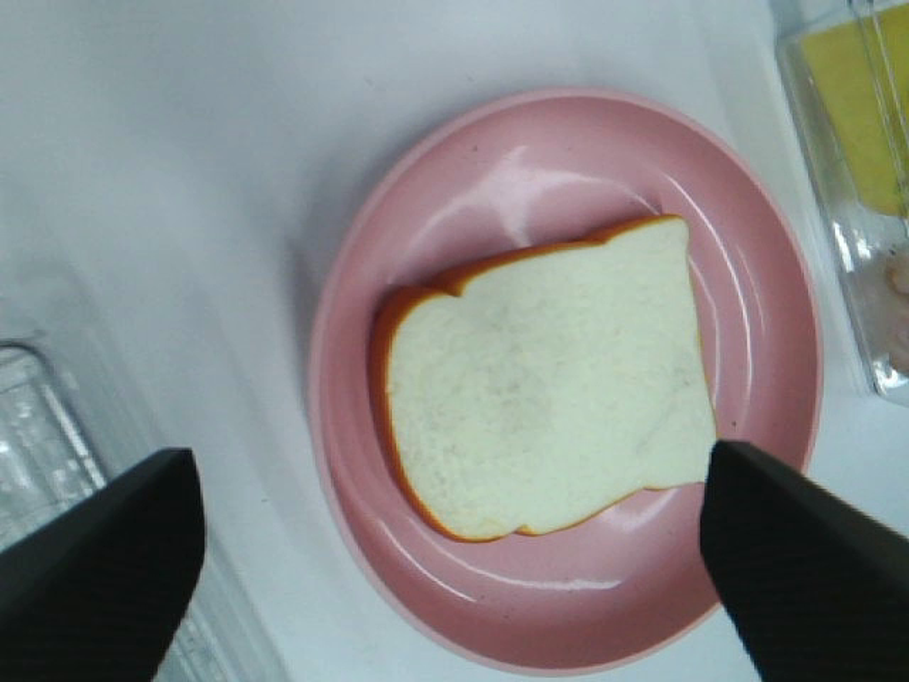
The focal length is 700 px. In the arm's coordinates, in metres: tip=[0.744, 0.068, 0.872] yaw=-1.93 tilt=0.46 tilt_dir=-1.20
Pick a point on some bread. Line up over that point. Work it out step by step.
Bread: at (537, 382)
Where the gripper would land: (322, 384)
Offset right in the picture ~ 0.077 m
Offset up in the picture ~ -0.002 m
Picture right, in the arm's axes = (cos(yaw), sin(yaw)) = (cos(-1.93), sin(-1.93)) = (-0.352, -0.936)
Picture up, in the arm's axes = (-sin(yaw), cos(yaw)) = (0.936, -0.352)
Move = offset right * picture right + offset up * picture up = 0.077 * (-0.352, -0.936) + (-0.002) * (0.936, -0.352) = (-0.029, -0.071) m
Goal = tip + move = (0.744, 0.068) + (-0.029, -0.071) = (0.715, -0.003) m
Length of the move = sqrt((-0.029)**2 + (-0.071)**2) = 0.077 m
Lined up to begin with (within 0.02 m)? 0.077 >= 0.02, so no
